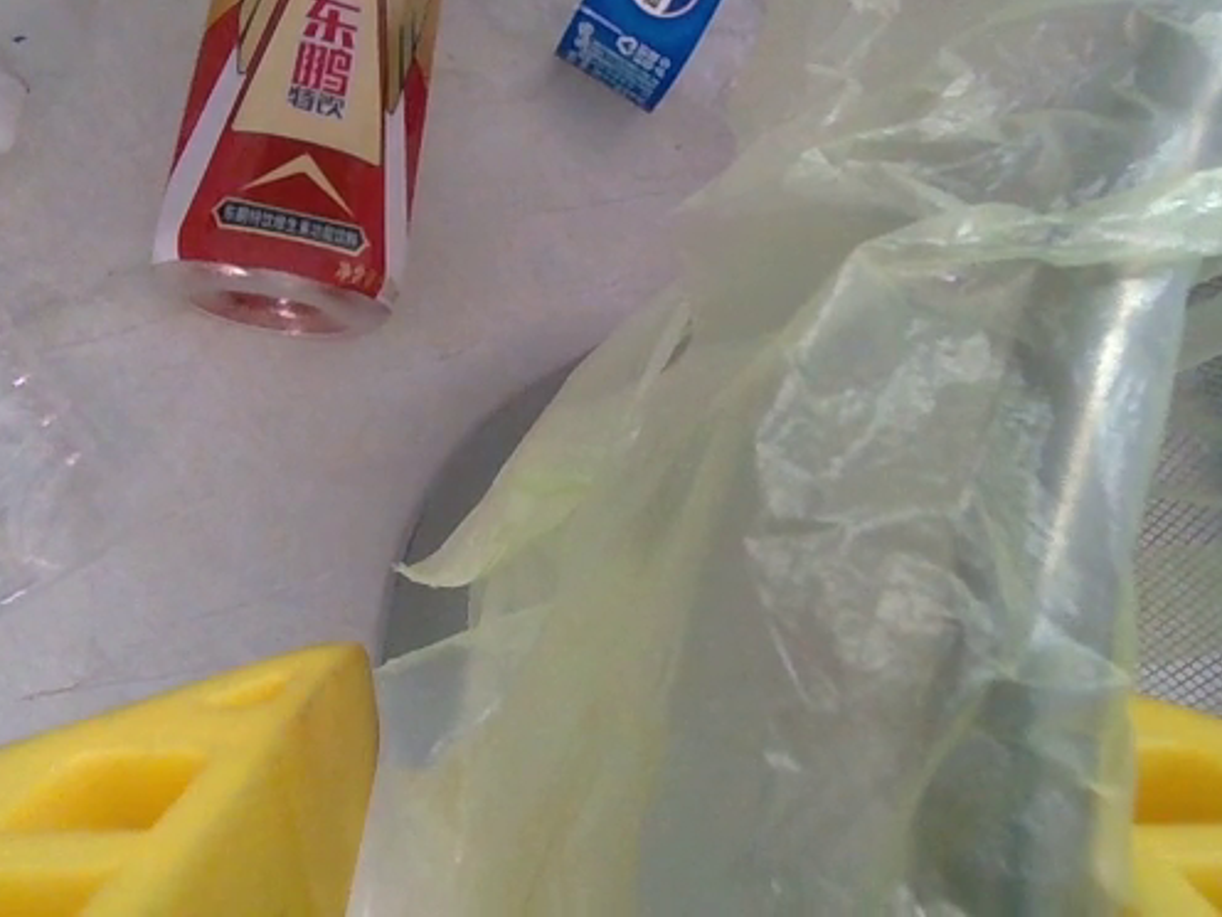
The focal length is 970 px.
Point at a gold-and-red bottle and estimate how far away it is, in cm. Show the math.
Location: (291, 178)
Opposite edges: (207, 17), (430, 70)
Span in pixels = √((430 − 207)² + (70 − 17)²) = 229 px
Real span ≈ 6.3 cm
Depth = focal length × real span / span in pixels = 970 × 6.3 / 229 = 26.7 cm
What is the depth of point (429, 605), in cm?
30.6
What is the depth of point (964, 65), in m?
0.08
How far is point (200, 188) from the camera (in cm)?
24.9
